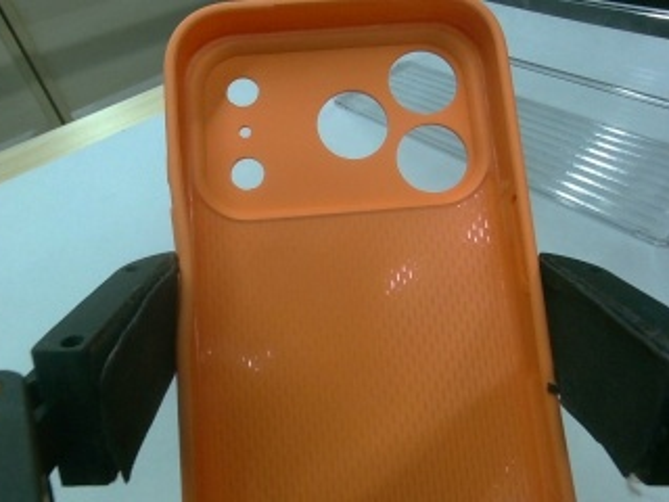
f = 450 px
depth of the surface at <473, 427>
8.7 centimetres

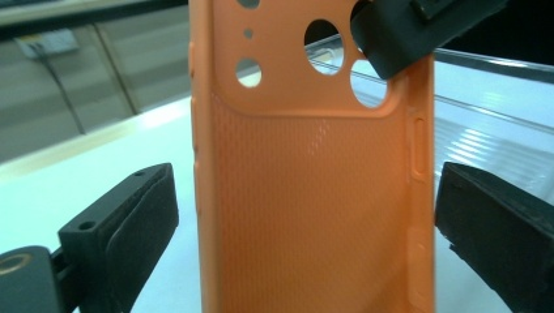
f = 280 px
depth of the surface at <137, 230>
8.0 centimetres

